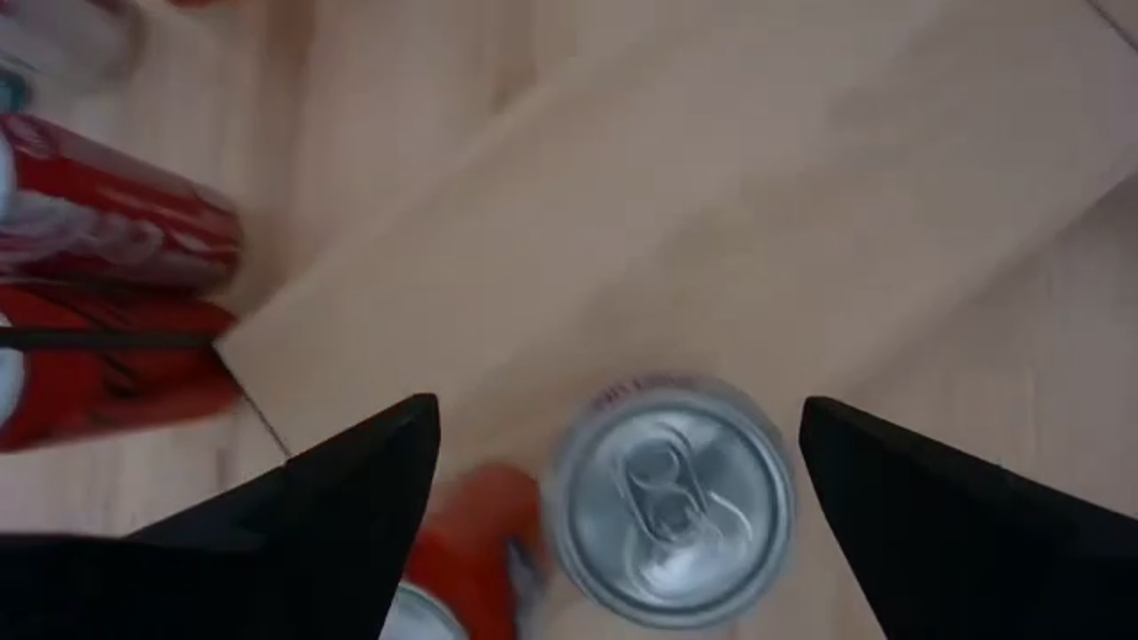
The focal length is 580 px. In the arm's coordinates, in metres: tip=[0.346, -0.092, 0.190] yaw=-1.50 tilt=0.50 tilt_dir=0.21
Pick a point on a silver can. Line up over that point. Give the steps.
Silver can: pixel (673, 521)
Going straight down, the gripper lands at: (625, 422)
Offset right in the picture ≈ 0.010 m
Offset up in the picture ≈ -0.022 m
Picture right, in the arm's axes = (cos(yaw), sin(yaw)) = (cos(-1.50), sin(-1.50)) = (0.071, -0.997)
Picture up, in the arm's axes = (-sin(yaw), cos(yaw)) = (0.997, 0.071)
Move = offset right × picture right + offset up × picture up = 0.010 × (0.071, -0.997) + (-0.022) × (0.997, 0.071) = (-0.021, -0.012) m
New position = tip + move = (0.346, -0.092) + (-0.021, -0.012) = (0.325, -0.104) m
Length of the move = √((-0.021)² + (-0.012)²) = 0.024 m
Lined up before the move (within 0.02 m)? 0.024 ≥ 0.02, so no
